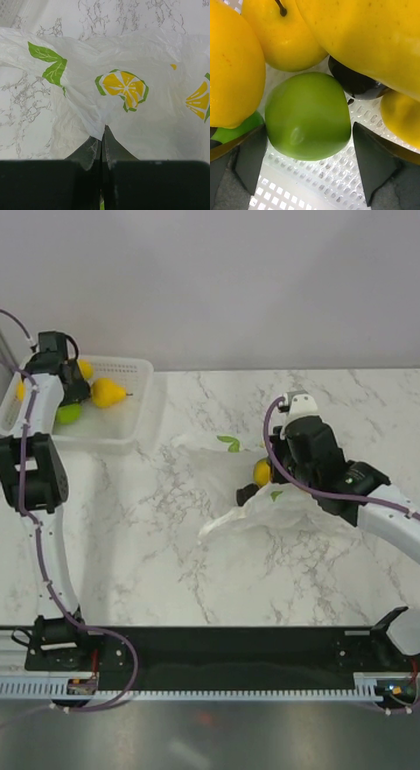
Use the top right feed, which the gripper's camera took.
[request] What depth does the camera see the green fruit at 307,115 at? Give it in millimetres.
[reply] The camera is 120 millimetres from the green fruit at 307,115.
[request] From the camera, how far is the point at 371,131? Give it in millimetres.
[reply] 117 millimetres from the camera.
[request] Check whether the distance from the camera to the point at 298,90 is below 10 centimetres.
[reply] No.
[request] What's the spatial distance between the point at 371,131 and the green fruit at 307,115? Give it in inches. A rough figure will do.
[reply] That's roughly 2 inches.
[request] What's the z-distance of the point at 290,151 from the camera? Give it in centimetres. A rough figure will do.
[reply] It's roughly 13 centimetres from the lens.
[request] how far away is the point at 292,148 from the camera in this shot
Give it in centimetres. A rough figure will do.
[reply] 12 centimetres, roughly.
